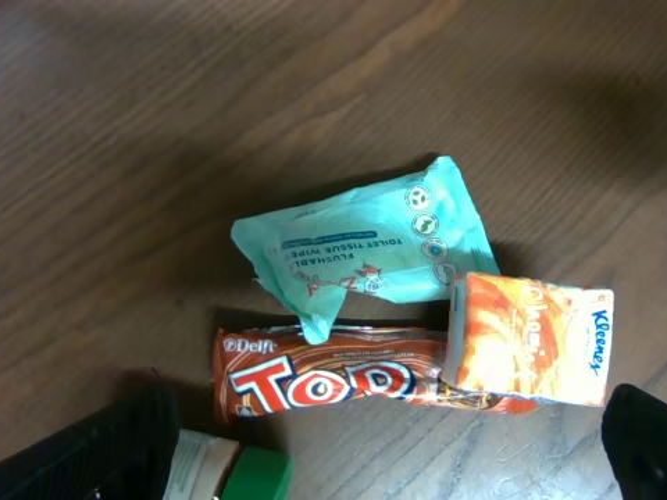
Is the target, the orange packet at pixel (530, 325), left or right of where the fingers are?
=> Right for the orange packet at pixel (530, 325).
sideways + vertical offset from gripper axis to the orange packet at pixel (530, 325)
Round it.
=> It's 6 centimeters to the right and 4 centimeters down.
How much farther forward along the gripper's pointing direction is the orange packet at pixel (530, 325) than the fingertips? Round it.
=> 9 centimeters in the pointing direction.
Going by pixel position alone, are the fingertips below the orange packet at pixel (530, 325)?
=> Yes.
